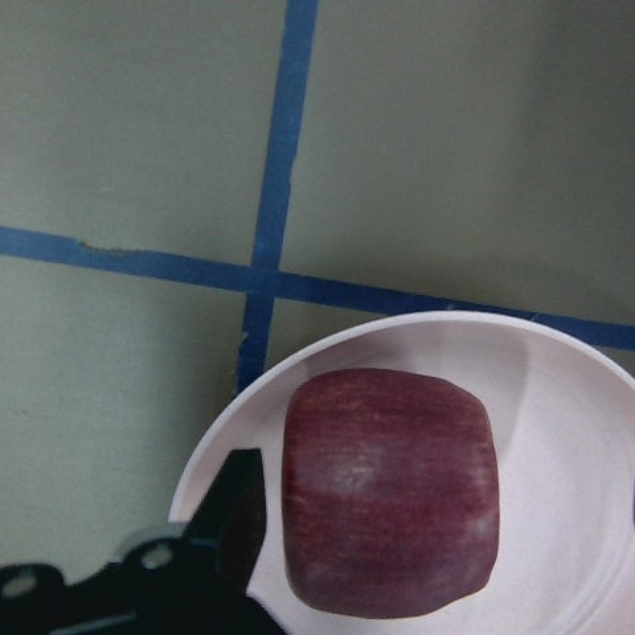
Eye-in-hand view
Q: With the least rotation, the arm should get the plate near (576, 572) off the edge of the image. Should the camera yaw left or right?
A: left
Q: To grab the plate near (576, 572), should the gripper move toward the left or right side of the image?
A: right
